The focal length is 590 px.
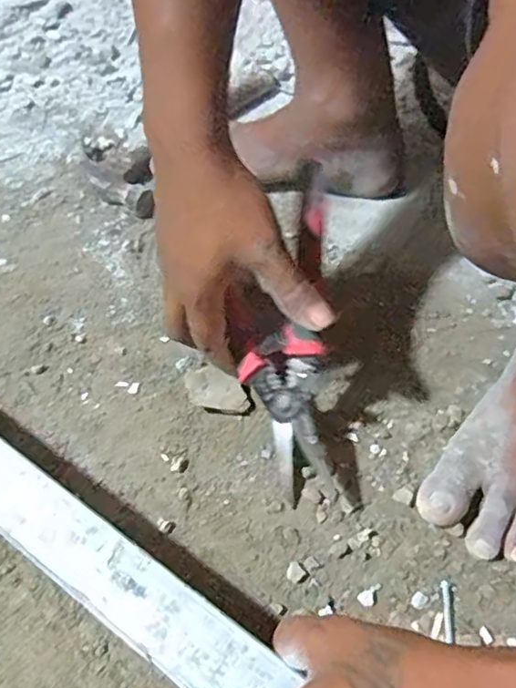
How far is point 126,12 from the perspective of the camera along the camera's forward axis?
0.811m

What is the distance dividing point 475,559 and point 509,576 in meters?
0.021

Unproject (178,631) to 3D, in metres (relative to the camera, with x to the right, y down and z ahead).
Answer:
(-0.037, 0.136, 0.268)

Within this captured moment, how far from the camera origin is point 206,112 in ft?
1.056

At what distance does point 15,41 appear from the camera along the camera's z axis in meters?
0.730

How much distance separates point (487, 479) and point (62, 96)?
580 mm

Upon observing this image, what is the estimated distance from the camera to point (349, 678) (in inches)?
8.58

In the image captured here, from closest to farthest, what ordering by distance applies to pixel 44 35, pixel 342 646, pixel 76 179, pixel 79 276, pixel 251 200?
pixel 342 646 < pixel 251 200 < pixel 79 276 < pixel 76 179 < pixel 44 35

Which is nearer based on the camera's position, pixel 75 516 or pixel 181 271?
pixel 75 516

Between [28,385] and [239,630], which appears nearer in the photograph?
[239,630]

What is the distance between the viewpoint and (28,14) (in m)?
0.778

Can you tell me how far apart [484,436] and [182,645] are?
0.751 ft

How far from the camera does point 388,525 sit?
1.219 feet

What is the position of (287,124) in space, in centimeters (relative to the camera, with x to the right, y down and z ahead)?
(2.4, -18.4, 52.1)

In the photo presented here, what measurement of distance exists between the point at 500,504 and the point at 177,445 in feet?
0.679

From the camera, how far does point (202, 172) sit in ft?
1.053

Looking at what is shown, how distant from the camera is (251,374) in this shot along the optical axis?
1.318 feet

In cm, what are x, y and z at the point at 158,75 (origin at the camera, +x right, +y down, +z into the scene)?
(-5.1, -13.6, 31.0)

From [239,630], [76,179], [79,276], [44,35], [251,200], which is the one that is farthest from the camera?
[44,35]

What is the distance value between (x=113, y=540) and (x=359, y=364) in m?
0.235

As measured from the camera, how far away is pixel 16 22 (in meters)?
0.762

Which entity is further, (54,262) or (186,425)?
(54,262)

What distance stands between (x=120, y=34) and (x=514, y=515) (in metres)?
0.715
